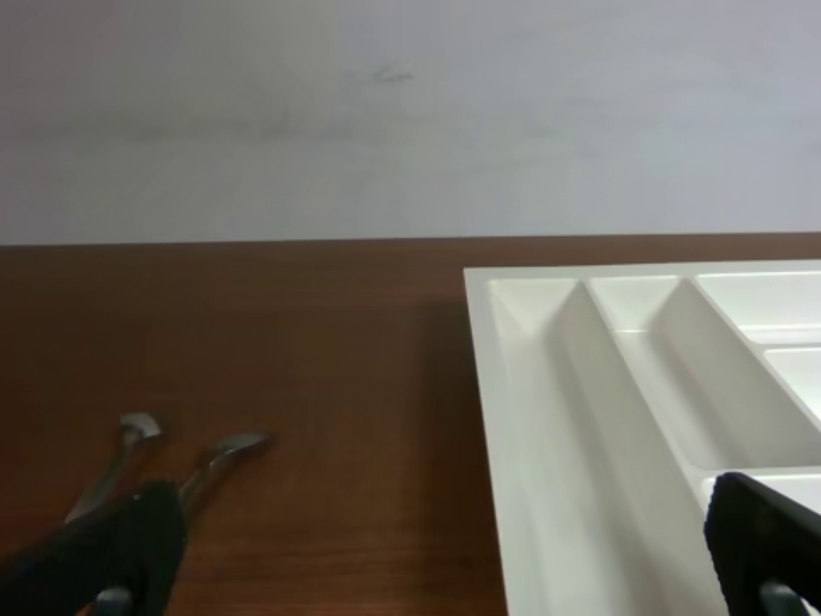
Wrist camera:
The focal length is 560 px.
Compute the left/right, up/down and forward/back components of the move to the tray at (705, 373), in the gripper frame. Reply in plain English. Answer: The fingertips will meet the tray at (705, 373) after a gripper-frame move of 180mm right, 140mm down and 260mm forward.
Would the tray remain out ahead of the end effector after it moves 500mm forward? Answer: No
